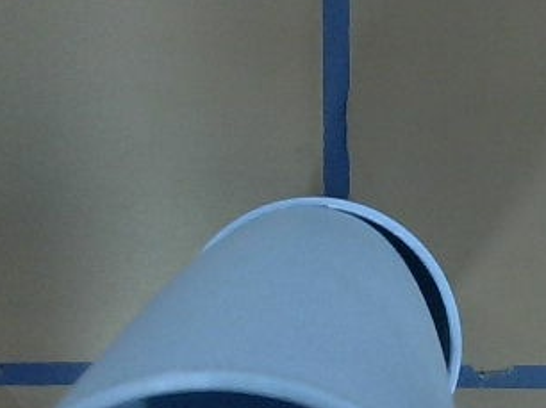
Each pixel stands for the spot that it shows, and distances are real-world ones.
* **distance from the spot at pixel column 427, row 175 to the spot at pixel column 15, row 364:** 18.4 cm
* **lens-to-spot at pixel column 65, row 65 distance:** 32.7 cm
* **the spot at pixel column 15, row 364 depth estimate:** 35.5 cm
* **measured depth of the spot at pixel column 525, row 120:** 30.0 cm
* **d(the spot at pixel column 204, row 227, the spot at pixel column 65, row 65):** 8.0 cm
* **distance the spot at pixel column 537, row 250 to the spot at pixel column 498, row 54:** 7.6 cm
